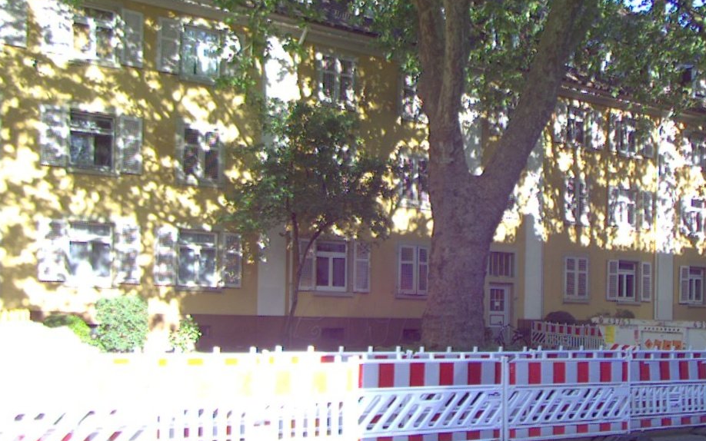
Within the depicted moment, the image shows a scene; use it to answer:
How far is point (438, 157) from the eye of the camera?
507 inches

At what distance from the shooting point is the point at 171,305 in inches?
859

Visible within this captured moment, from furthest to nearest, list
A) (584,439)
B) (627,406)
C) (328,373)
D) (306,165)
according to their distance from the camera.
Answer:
1. (306,165)
2. (627,406)
3. (584,439)
4. (328,373)

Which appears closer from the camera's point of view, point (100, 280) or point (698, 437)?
point (698, 437)

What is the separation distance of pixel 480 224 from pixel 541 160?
58.0ft

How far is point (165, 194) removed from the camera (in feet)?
72.3

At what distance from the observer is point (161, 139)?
22.2 m

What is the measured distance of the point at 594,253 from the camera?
30.6 meters

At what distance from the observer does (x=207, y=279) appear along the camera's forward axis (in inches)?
881

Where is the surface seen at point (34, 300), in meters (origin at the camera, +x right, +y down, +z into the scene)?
(-8.41, 2.04, 20.03)

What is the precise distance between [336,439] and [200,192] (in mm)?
15606

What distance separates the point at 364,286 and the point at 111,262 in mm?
8219

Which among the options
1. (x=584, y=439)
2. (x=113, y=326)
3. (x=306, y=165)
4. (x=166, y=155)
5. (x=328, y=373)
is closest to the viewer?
(x=328, y=373)

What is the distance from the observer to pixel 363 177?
849 inches

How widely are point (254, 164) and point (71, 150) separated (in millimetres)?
5145

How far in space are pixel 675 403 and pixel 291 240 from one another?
37.2 feet

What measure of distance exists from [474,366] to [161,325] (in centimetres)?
1480

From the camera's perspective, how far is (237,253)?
2289 cm

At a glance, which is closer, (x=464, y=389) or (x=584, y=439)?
(x=584, y=439)

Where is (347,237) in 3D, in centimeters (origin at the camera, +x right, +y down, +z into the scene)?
(-18, 56, 2496)

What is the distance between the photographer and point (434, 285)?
12531mm

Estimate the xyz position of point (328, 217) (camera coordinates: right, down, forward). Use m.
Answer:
(-0.64, -0.06, 20.10)
